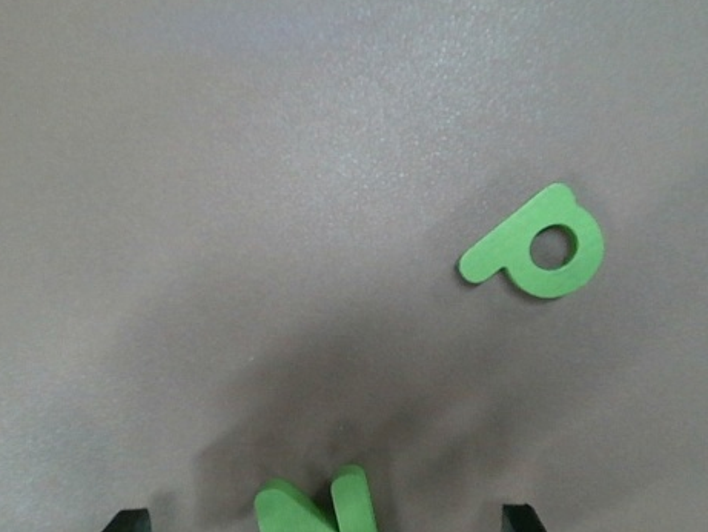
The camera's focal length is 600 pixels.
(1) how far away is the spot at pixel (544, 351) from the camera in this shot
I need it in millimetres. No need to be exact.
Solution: 149
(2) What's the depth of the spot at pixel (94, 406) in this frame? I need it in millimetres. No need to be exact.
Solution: 157
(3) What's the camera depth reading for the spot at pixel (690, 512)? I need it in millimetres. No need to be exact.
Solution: 149
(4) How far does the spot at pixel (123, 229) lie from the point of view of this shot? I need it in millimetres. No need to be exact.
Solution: 154
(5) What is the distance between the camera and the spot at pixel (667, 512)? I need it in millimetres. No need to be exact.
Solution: 150
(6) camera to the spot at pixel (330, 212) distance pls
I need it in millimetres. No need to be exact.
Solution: 151
